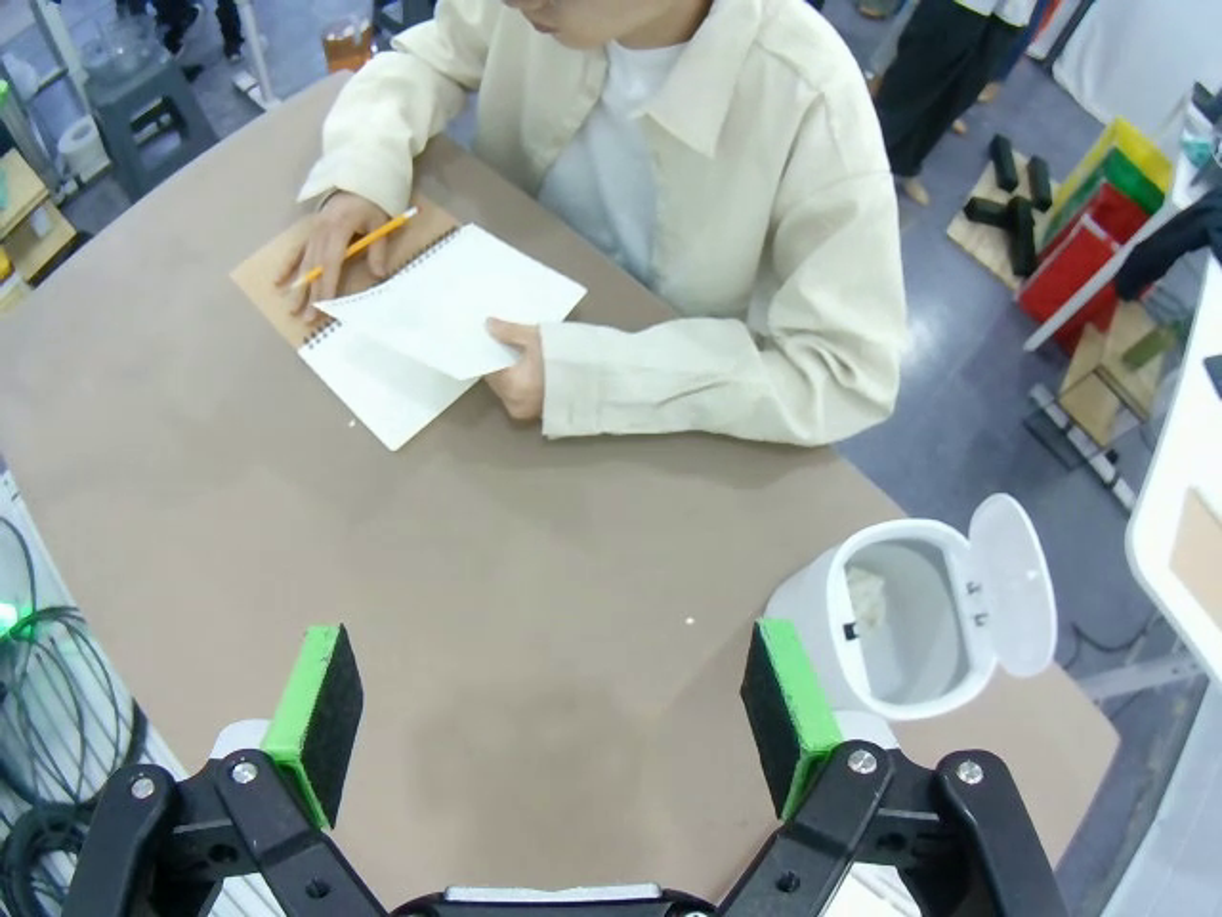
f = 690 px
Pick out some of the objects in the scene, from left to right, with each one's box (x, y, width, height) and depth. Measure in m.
- gray plastic stool: [88, 55, 130, 146]; 1.660 m
- white trash bin: [766, 495, 292, 225]; 0.518 m
- red box: [1018, 214, 103, 139]; 1.563 m
- red box: [1041, 181, 108, 77]; 1.628 m
- green box: [1041, 149, 124, 101]; 1.648 m
- yellow box: [1052, 118, 120, 94]; 1.811 m

